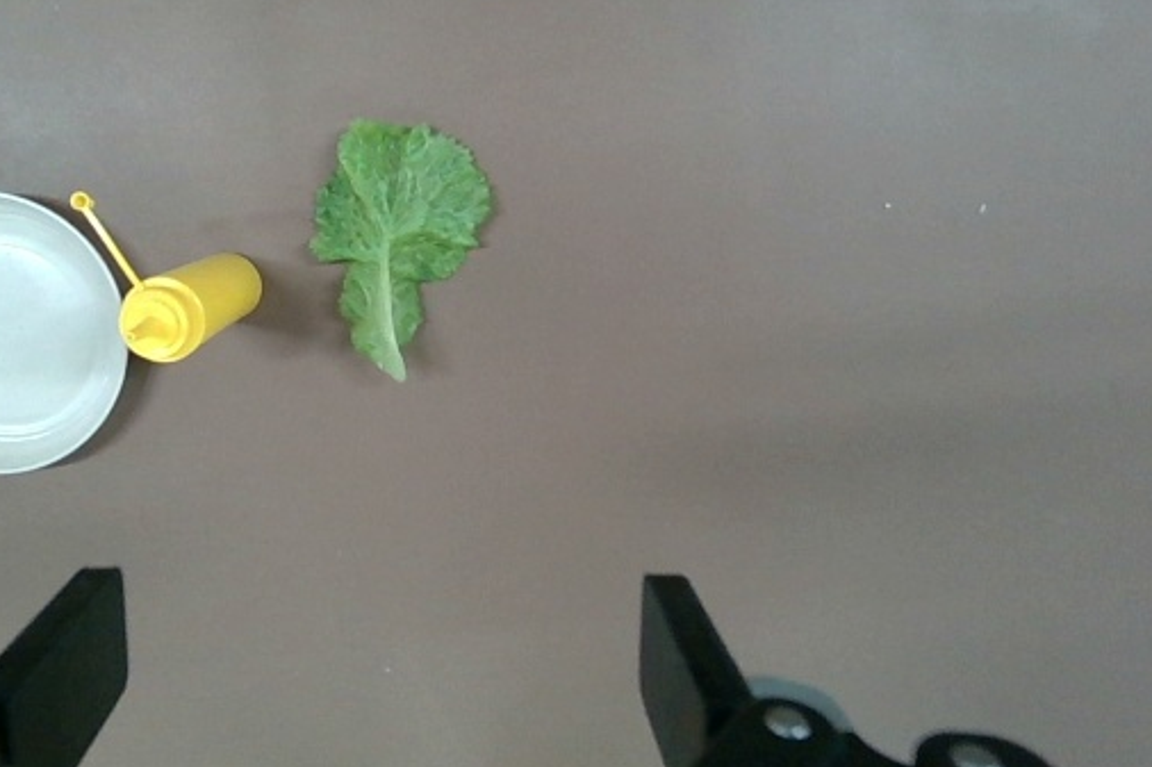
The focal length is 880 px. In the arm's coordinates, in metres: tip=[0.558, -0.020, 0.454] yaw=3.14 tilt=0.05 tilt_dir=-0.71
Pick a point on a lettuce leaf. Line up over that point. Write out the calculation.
Lettuce leaf: at (399, 215)
Where the gripper would land: (452, 305)
Error right in the image ≈ -0.034 m
Error up in the image ≈ 0.063 m
Image right, in the arm's axes = (cos(yaw), sin(yaw)) = (cos(3.14), sin(3.14)) = (-1.000, 0.002)
Image up, in the arm's axes = (-sin(yaw), cos(yaw)) = (-0.002, -1.000)
Move = error right × image right + error up × image up = -0.034 × (-1.000, 0.002) + 0.063 × (-0.002, -1.000) = (0.034, -0.063) m
Target = tip + move = (0.558, -0.020) + (0.034, -0.063) = (0.592, -0.083) m
Length of the move = √(0.034² + (-0.063)²) = 0.072 m
Lined up already (within 0.02 m)? 0.072 ≥ 0.02, so no
